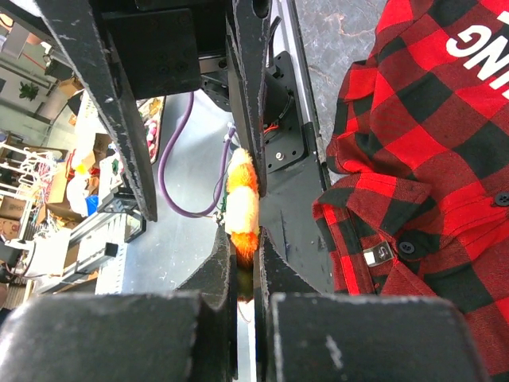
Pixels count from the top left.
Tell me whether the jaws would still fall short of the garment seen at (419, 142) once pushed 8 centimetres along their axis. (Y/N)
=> Y
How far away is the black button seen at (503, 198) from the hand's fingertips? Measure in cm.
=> 21.0
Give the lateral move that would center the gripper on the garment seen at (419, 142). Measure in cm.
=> 15.6 right
